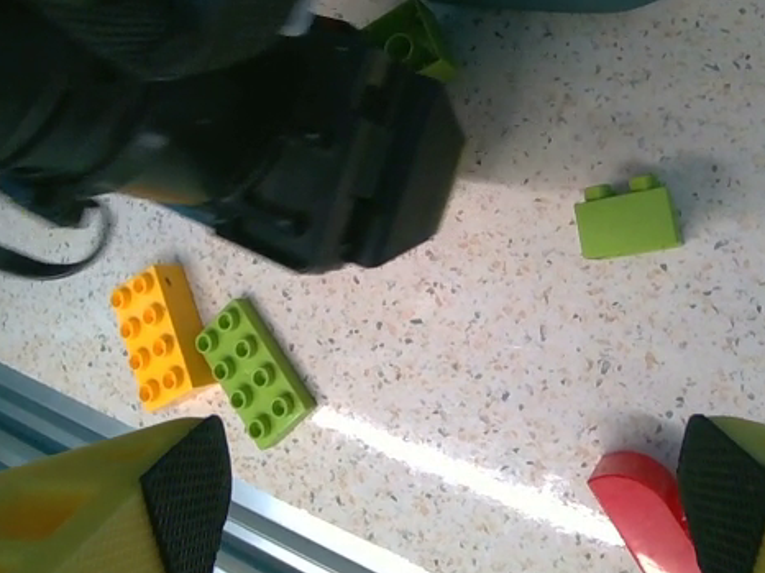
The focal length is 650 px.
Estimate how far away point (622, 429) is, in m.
0.238
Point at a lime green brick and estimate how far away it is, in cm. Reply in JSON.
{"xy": [626, 217], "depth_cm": 21.4}
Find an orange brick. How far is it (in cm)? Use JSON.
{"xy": [158, 332], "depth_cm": 30.3}
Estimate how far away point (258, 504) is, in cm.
29.9
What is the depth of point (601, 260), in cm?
24.6
